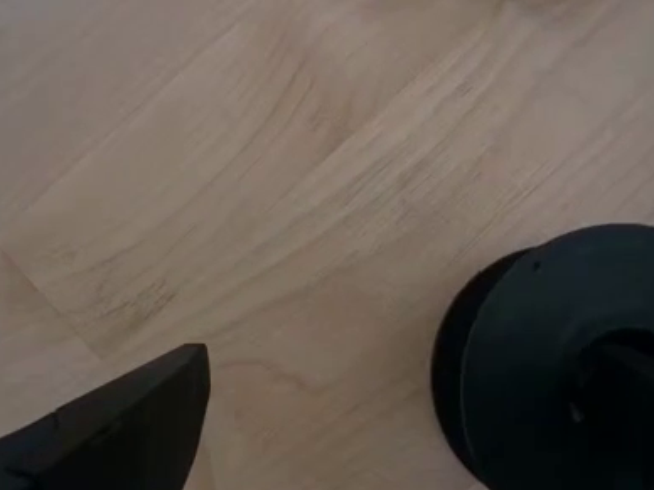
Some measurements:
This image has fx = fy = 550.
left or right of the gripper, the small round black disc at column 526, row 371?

Right

